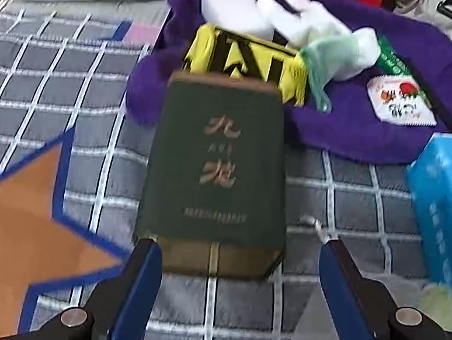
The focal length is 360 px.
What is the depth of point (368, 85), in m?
0.347
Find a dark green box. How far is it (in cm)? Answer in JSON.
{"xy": [215, 177], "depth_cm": 19.0}
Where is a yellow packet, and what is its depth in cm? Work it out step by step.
Pixel: (247, 63)
Endpoints: (191, 44), (307, 82)
Size in the image = sqrt((307 - 191)^2 + (82 - 44)^2) = 122 px
Physical size: about 10.2 cm
Distance = focal length * physical size / size in the image = 360 * 10.2 / 122 = 30.1 cm
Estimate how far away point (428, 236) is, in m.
0.250
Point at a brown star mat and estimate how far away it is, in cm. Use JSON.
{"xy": [7, 236], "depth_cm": 20.3}
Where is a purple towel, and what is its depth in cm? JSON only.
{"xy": [375, 124], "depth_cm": 27.1}
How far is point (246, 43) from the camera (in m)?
0.304
